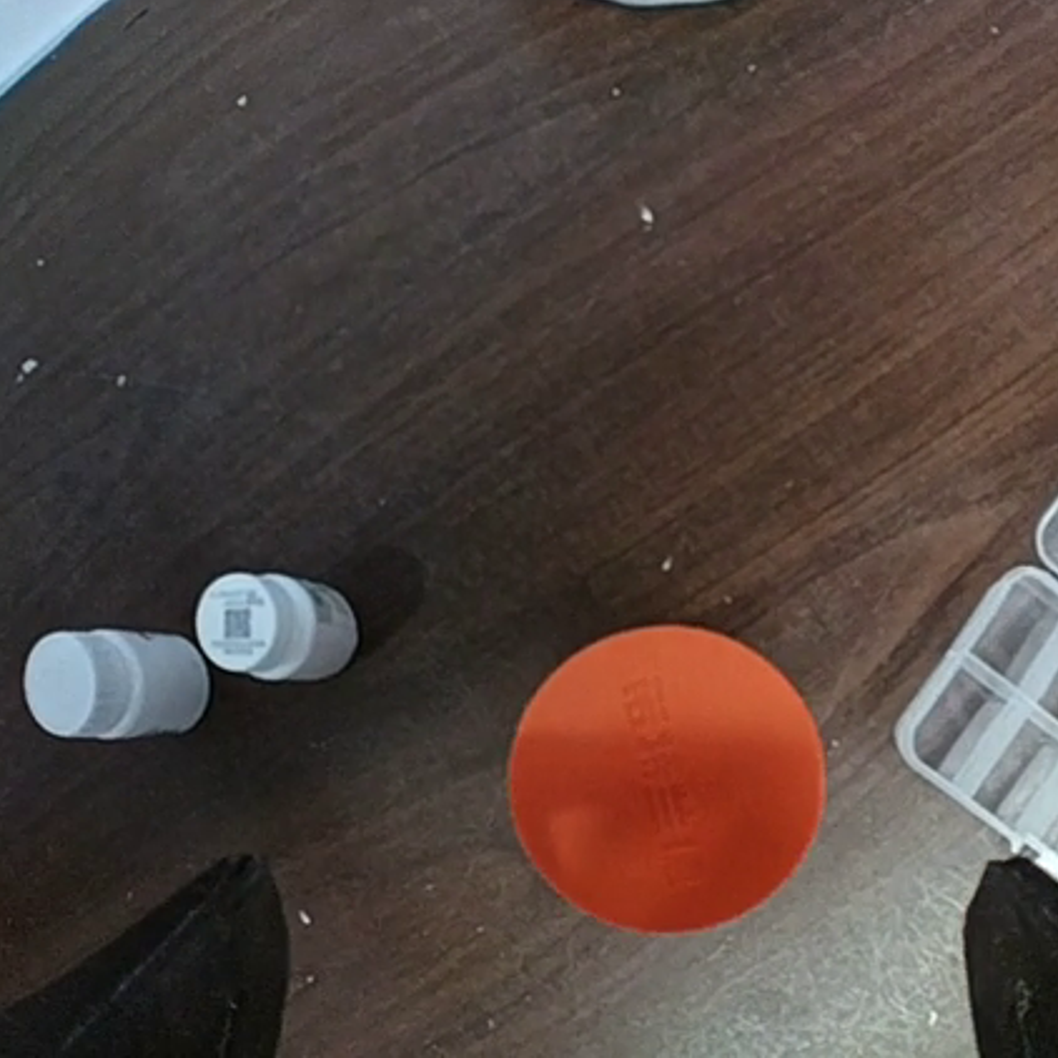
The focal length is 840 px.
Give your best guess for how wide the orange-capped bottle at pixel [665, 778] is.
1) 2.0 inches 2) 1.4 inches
1)
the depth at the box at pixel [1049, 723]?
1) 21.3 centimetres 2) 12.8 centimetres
1)
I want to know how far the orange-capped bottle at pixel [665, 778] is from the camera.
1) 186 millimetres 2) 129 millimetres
2)
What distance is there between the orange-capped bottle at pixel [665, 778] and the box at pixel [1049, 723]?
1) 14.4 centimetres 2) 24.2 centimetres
1)
